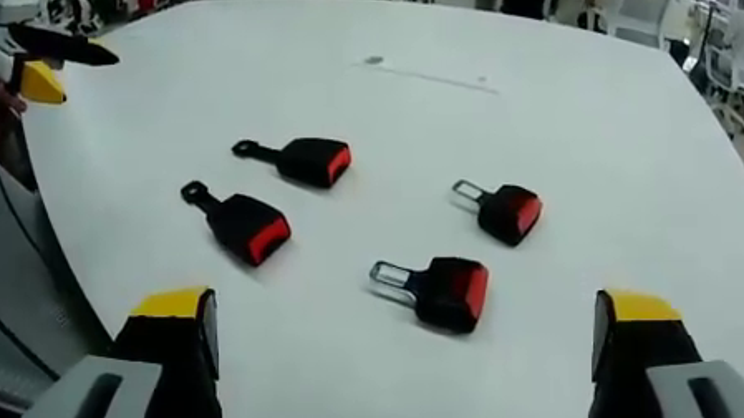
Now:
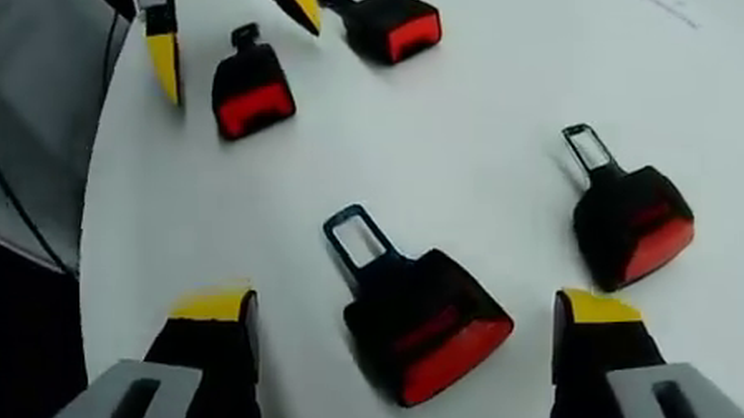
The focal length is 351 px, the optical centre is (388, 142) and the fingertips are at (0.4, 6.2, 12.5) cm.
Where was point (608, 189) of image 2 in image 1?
[491, 202]
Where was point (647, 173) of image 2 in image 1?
[505, 188]
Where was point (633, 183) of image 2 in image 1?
[501, 195]
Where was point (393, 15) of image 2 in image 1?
[322, 154]
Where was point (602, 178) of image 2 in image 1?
[484, 200]
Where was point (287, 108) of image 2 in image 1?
[287, 232]
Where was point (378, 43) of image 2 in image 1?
[317, 175]
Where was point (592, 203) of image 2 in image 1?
[485, 211]
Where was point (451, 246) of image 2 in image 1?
[437, 254]
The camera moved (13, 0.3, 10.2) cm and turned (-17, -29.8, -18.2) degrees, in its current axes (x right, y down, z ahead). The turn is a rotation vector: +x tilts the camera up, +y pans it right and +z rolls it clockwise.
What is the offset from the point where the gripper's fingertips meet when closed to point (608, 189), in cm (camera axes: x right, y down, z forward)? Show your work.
Same point in image 1: (491, 202)
Lens distortion: too large to triangulate
Depth ~ 13.7 cm
Right of the camera ~ 10.1 cm
Down from the camera ~ 2.2 cm
From the fingertips = (right, down, depth) - fingertips = (10.1, 2.2, 13.7) - (0.4, 6.2, 12.5) = (9.7, -4.0, 1.2) cm
Between the fingers? no
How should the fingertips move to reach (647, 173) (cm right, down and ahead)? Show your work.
Same point in image 1: (505, 188)
Lens distortion: too large to triangulate
Depth ~ 13.6 cm
Right of the camera ~ 12.5 cm
Down from the camera ~ 1.5 cm
From the fingertips = (right, down, depth) - fingertips = (12.5, 1.5, 13.6) - (0.4, 6.2, 12.5) = (12.1, -4.7, 1.1) cm
Between the fingers? no
